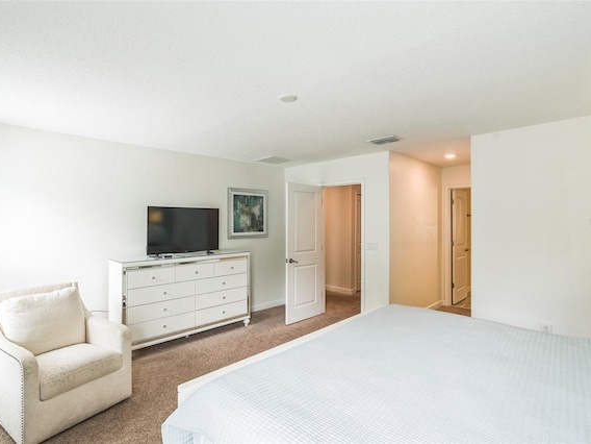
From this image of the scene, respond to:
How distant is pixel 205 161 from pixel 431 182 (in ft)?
11.7

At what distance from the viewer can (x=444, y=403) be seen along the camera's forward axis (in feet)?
4.18

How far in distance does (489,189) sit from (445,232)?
6.61 ft

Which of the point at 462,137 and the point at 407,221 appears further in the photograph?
the point at 407,221

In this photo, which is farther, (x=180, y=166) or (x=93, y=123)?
(x=180, y=166)

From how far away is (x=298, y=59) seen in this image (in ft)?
5.83

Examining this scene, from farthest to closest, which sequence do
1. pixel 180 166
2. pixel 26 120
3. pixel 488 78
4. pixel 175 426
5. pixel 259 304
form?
pixel 259 304, pixel 180 166, pixel 26 120, pixel 488 78, pixel 175 426

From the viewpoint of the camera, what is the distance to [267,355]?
1797 mm

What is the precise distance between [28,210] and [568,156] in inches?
205

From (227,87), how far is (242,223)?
9.31 feet

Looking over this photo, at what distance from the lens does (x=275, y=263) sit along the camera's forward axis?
5.23 meters

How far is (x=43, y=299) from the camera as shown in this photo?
239 cm

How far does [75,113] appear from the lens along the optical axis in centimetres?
262

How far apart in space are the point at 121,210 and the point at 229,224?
1.48 m

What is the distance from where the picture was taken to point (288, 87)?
2.14 m

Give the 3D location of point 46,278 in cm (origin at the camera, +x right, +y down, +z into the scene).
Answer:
(-254, 58, 311)

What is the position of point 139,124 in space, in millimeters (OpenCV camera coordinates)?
(-1502, -939, 2944)

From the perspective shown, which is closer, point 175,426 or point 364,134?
point 175,426

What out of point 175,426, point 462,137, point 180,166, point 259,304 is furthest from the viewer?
point 259,304

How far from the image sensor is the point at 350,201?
6.14 metres

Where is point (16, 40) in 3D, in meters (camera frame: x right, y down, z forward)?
(-1.43, -0.93, 1.56)

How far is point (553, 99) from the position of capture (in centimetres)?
240

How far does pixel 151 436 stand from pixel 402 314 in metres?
2.01
